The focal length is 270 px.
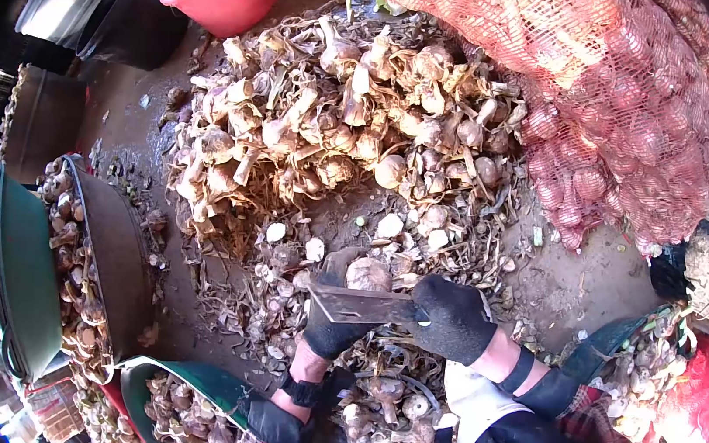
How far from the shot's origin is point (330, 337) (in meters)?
0.273

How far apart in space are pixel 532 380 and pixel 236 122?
51.4 cm

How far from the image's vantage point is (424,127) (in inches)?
15.28

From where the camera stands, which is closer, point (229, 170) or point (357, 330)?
point (357, 330)

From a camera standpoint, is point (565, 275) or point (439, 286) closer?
point (439, 286)

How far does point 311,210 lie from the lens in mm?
509

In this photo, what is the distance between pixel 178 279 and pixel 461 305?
0.636 meters

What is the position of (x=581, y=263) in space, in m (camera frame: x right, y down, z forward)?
(0.496, 0.086, 0.428)

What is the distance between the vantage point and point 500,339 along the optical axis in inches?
9.64

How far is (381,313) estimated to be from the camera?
9.33 inches

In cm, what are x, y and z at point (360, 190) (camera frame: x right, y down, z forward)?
(1.1, -5.6, 48.9)

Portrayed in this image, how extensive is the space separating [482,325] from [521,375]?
0.264 ft

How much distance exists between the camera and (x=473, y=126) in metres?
0.387

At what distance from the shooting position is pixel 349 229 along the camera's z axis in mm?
497

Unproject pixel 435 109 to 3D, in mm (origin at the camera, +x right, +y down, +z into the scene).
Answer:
(127, -181, 390)

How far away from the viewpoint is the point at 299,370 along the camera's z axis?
0.889ft

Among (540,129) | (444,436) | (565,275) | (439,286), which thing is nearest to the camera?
(439,286)

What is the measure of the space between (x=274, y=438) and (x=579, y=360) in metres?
0.600

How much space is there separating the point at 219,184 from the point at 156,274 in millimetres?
383

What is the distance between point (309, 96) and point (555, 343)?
68.4 cm

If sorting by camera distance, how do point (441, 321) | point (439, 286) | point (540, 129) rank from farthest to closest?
point (540, 129) → point (439, 286) → point (441, 321)

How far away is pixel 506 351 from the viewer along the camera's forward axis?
0.238 meters

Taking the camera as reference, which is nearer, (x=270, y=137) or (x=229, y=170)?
(x=270, y=137)
